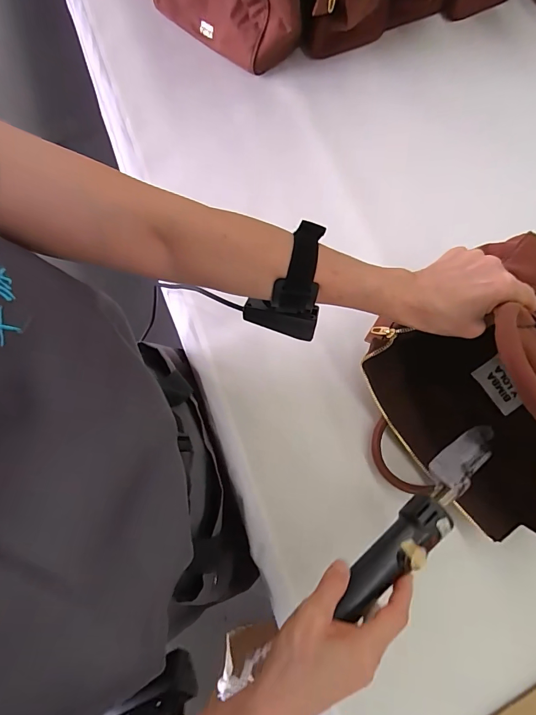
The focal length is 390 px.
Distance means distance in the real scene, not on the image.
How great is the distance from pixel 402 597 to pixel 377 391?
20.2 cm

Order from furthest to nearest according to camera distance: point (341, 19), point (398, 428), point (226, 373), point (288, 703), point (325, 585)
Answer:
point (341, 19) → point (226, 373) → point (398, 428) → point (325, 585) → point (288, 703)

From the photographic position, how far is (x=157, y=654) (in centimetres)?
21.0

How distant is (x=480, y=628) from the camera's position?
16.18 inches

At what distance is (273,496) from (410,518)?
0.521 feet

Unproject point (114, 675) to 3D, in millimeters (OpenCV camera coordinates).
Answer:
(-71, 148, 182)

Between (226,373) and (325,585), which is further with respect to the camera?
(226,373)

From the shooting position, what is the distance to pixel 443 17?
0.67 m

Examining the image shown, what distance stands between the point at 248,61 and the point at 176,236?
1.707ft

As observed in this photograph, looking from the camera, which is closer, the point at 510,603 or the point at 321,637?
the point at 321,637

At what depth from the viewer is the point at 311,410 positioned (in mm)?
464

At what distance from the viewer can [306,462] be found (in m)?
0.45

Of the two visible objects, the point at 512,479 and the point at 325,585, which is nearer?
the point at 325,585

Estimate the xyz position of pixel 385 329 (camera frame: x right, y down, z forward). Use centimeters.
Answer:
(12.4, -2.9, 41.3)

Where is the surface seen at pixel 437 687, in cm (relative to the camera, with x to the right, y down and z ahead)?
(16.6, 32.3, 38.3)

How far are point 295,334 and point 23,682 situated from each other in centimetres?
29.3

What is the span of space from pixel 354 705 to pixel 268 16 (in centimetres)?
85.0

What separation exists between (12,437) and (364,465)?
35.1 centimetres

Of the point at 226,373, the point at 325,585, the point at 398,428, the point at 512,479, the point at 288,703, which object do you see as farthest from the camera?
the point at 226,373

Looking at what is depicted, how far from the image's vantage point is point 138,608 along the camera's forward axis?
20.7 centimetres

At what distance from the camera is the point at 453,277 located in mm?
321

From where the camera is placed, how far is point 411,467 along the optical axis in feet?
1.42

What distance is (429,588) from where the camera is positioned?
0.43 m
